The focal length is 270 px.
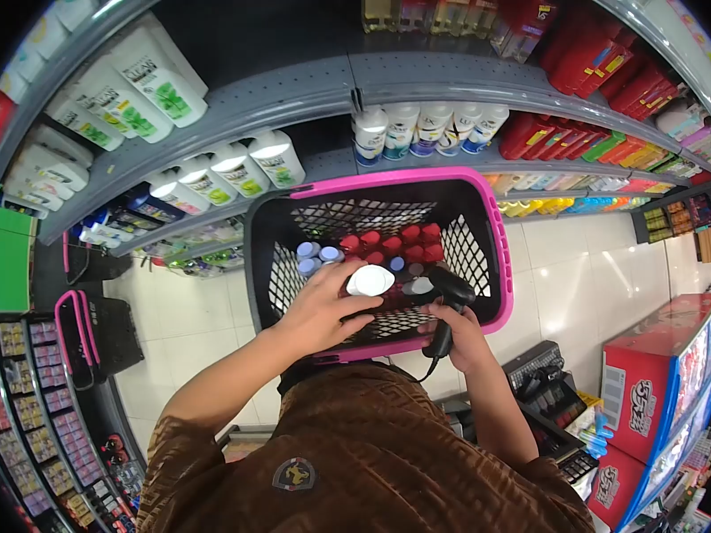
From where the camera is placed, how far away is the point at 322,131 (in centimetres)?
64.4

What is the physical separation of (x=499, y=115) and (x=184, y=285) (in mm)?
1857

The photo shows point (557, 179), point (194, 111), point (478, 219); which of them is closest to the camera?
point (194, 111)

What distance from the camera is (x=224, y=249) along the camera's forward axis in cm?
104.9

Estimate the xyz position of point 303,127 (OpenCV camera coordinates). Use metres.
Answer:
(-0.136, -0.360, 0.631)

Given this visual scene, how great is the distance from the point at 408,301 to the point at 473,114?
2.141 ft

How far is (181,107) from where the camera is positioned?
0.295 meters

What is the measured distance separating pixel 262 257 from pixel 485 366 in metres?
0.506

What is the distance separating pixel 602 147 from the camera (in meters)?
0.554

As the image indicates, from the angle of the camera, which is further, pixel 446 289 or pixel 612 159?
pixel 612 159

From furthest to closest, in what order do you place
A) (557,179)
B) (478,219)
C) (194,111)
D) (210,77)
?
(557,179), (478,219), (210,77), (194,111)

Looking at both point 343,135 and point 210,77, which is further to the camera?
point 343,135

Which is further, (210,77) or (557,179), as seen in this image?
(557,179)

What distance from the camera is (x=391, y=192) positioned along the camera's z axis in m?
0.657

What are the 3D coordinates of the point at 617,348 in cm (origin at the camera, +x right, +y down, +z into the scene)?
(194.7, 57.4, 123.9)

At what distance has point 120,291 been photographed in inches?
56.46

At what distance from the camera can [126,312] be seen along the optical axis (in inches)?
54.01

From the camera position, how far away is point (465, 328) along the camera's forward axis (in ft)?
1.269

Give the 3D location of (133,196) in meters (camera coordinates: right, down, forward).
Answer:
(-0.527, -0.174, 0.471)

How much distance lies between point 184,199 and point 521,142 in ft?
2.880

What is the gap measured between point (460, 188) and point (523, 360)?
1.245 meters

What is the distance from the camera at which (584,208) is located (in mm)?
1189

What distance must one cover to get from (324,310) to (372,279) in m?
0.083
